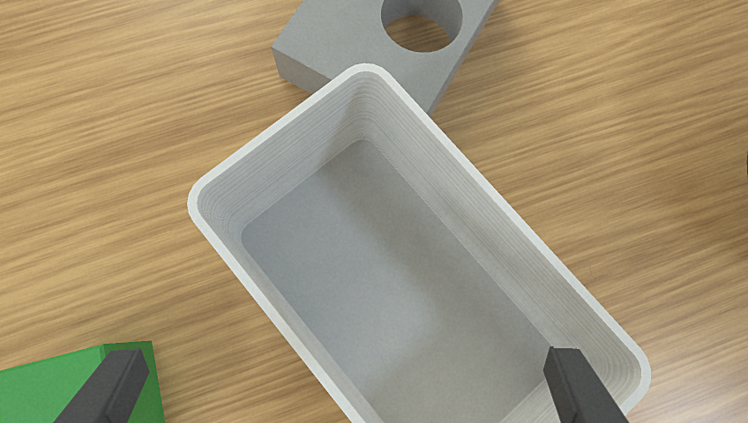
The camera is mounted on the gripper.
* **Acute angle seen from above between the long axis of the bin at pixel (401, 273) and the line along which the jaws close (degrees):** 50°
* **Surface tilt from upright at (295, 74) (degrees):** 0°
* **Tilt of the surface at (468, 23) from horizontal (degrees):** 0°
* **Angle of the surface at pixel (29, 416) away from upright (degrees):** 90°
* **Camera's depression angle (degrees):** 77°
